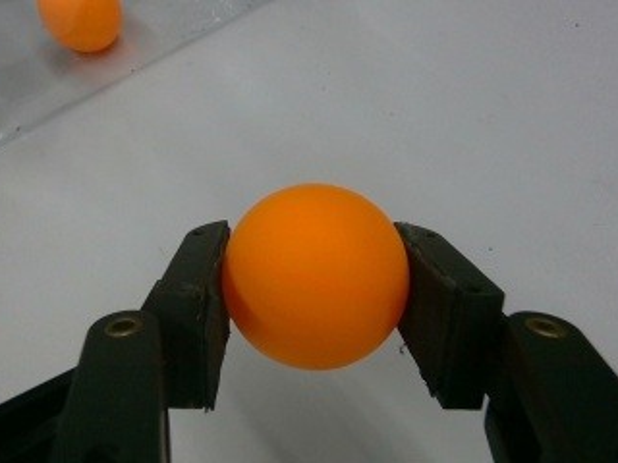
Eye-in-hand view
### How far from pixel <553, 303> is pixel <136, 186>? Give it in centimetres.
They're about 17.6 centimetres apart.

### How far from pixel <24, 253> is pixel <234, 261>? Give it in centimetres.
They're about 14.2 centimetres apart.

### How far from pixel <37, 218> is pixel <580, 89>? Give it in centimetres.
They're about 26.4 centimetres apart.

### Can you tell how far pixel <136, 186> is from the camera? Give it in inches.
Around 7.2 inches.

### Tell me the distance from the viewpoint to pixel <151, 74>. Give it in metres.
About 0.216 metres from the camera.

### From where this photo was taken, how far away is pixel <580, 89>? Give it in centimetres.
Somewhere near 21.8 centimetres.

